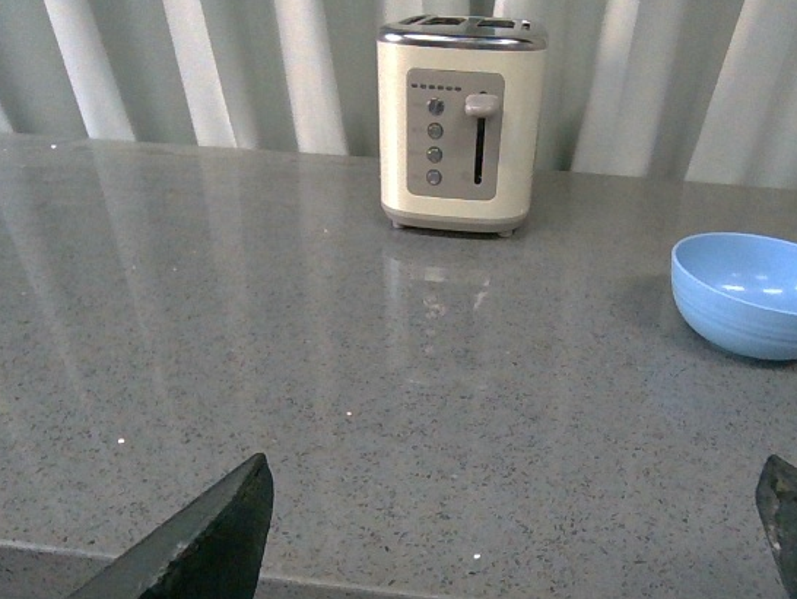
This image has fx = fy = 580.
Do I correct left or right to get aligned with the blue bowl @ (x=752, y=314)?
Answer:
right
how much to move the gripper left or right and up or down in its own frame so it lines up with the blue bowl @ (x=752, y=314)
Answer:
Move 17.6 cm right and 8.9 cm down.
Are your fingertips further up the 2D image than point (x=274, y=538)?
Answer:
Yes.
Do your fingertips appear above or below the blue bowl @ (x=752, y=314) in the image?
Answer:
In the image, the fingertips are below the blue bowl @ (x=752, y=314).
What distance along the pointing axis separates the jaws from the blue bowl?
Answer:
Looks like 24.5 cm.
